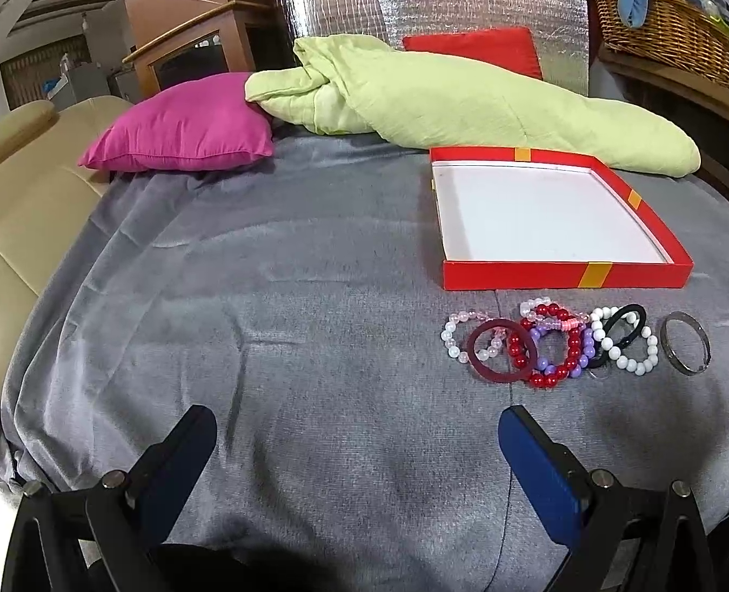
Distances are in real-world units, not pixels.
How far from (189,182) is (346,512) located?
61.1 cm

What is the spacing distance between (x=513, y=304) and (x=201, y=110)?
1.993 ft

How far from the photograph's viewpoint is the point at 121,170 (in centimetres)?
49.9

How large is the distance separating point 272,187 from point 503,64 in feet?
2.63

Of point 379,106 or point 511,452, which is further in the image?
point 379,106

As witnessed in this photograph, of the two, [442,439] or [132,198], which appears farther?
[132,198]

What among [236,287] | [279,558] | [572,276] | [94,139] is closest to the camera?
[279,558]

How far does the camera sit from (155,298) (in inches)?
13.15

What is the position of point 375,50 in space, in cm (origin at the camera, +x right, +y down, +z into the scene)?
(2.6, -49.4, 53.2)

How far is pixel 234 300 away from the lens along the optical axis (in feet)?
0.99

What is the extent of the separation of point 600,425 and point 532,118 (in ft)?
1.53

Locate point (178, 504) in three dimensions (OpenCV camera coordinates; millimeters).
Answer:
(-51, 57, 67)

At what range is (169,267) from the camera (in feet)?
1.25

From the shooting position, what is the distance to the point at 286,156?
1.891ft

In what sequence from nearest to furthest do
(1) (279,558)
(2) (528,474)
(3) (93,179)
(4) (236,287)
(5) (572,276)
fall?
(2) (528,474), (1) (279,558), (5) (572,276), (4) (236,287), (3) (93,179)

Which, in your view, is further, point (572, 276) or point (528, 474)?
point (572, 276)

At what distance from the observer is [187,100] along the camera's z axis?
50.4 centimetres

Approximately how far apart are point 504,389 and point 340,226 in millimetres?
250

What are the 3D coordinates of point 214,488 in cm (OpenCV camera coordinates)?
(-10.0, 12.8, 17.8)

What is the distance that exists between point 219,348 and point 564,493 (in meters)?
0.27

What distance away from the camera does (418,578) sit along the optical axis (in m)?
0.13

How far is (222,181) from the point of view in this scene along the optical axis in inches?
22.81

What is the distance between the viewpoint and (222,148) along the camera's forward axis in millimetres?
504
